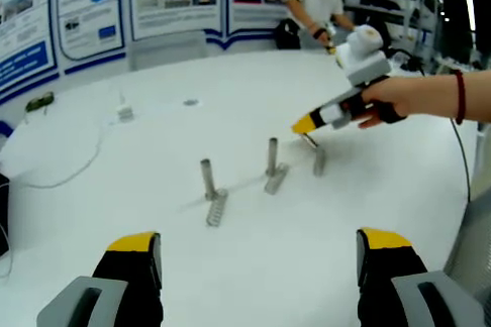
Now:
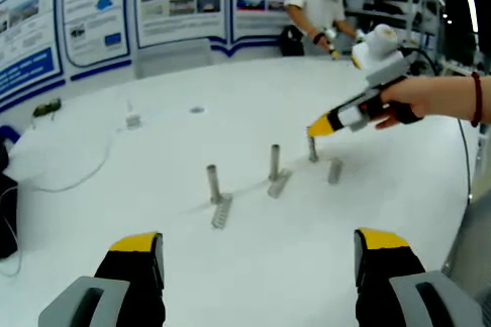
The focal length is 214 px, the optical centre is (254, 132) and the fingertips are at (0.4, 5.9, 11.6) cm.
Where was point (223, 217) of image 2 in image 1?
[218, 214]
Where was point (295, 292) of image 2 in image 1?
[293, 291]
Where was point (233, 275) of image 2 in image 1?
[230, 275]
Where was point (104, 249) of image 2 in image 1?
[102, 250]
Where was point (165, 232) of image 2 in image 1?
[162, 232]
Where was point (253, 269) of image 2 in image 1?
[250, 269]
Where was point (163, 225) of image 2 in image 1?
[158, 223]
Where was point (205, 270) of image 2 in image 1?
[201, 270]
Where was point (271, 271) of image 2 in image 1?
[268, 271]
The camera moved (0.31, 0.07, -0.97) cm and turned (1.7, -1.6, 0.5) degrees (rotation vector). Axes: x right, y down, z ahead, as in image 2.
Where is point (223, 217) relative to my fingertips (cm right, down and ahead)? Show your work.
Match in image 1: (218, 214)
Lens distortion: small
Without the rotation = (218, 214) rotated by (-1.7, 1.6, -0.5) degrees = (224, 221)
Shift in y = 221 - 217 = 4 px, too small to triangulate
Estimated depth: about 25.3 cm
Right of the camera: about -4.0 cm
Down from the camera: about 10.7 cm
Offset = (right, down, depth) - fingertips = (-4.0, 10.7, 25.3) - (0.4, 5.9, 11.6) = (-4.4, 4.8, 13.7) cm
Would the fingertips close on that exact spot? no
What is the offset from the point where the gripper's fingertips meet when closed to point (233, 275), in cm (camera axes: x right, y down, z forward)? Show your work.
Match in image 1: (230, 275)
Lens distortion: too large to triangulate
Estimated depth: about 18.4 cm
Right of the camera: about -2.1 cm
Down from the camera: about 14.6 cm
Offset = (right, down, depth) - fingertips = (-2.1, 14.6, 18.4) - (0.4, 5.9, 11.6) = (-2.5, 8.7, 6.8) cm
Would the fingertips close on that exact spot? no
